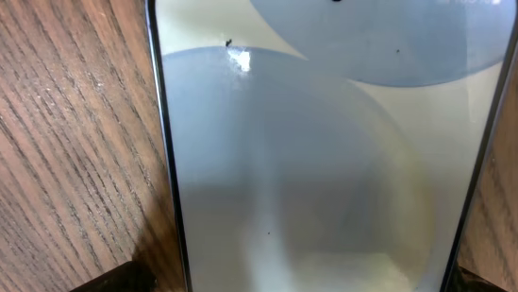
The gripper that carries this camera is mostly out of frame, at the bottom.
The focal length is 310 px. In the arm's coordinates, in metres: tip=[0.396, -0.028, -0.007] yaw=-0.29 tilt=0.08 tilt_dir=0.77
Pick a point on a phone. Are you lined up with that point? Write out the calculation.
Phone: pixel (330, 95)
Where the gripper would land: (292, 279)
Error right in the picture ≈ 0.008 m
Error up in the picture ≈ 0.056 m
Picture right, in the arm's axes = (cos(yaw), sin(yaw)) = (cos(-0.29), sin(-0.29)) = (0.958, -0.286)
Picture up, in the arm's axes = (-sin(yaw), cos(yaw)) = (0.286, 0.958)
Move = error right · picture right + error up · picture up = 0.008 · (0.958, -0.286) + 0.056 · (0.286, 0.958) = (0.024, 0.051) m
New position = tip + move = (0.396, -0.028) + (0.024, 0.051) = (0.420, 0.023) m
Distance to move = √(0.024² + 0.051²) = 0.056 m
Lined up (within 0.02 m)? 0.056 ≥ 0.02, so no
